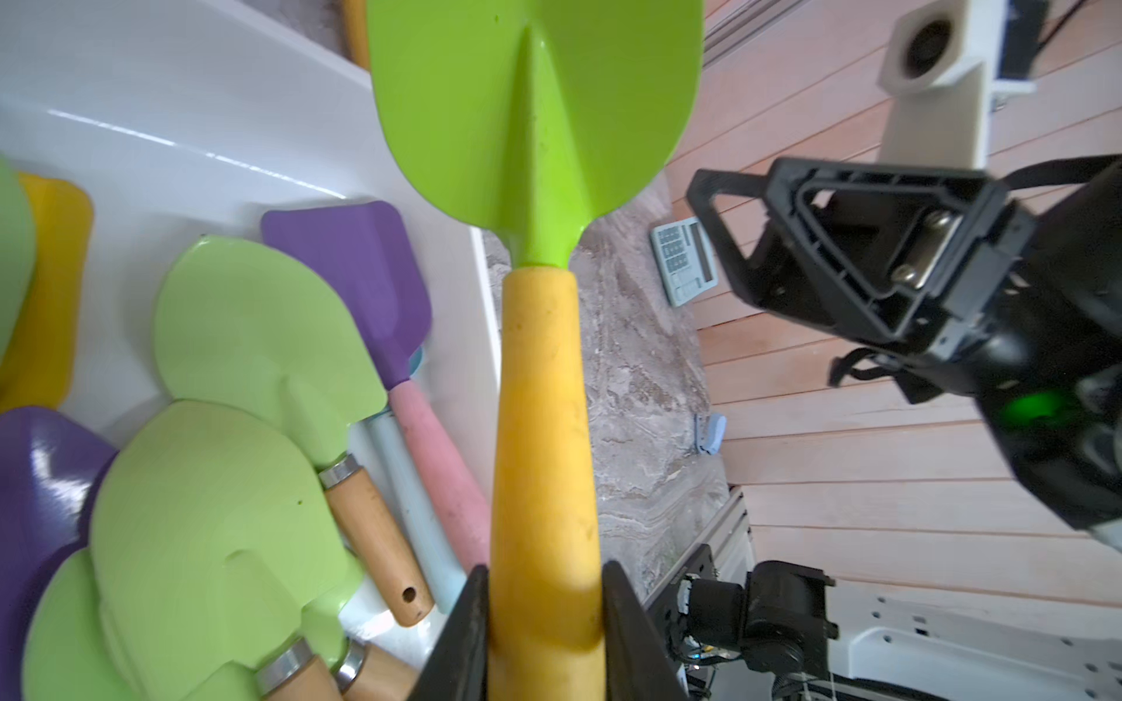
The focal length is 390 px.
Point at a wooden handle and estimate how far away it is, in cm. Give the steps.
Location: (356, 502)
Opposite edges: (342, 481), (424, 617)
Span in pixels = √((424 − 342)² + (617 − 481)²) = 159 px
Actual span ≈ 7.7 cm
Depth = focal length × actual span / span in pixels = 390 × 7.7 / 159 = 18.9 cm
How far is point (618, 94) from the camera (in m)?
0.087
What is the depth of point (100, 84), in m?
0.146
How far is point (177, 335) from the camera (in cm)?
15.6
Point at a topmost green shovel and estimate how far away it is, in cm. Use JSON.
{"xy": [535, 98], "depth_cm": 8.6}
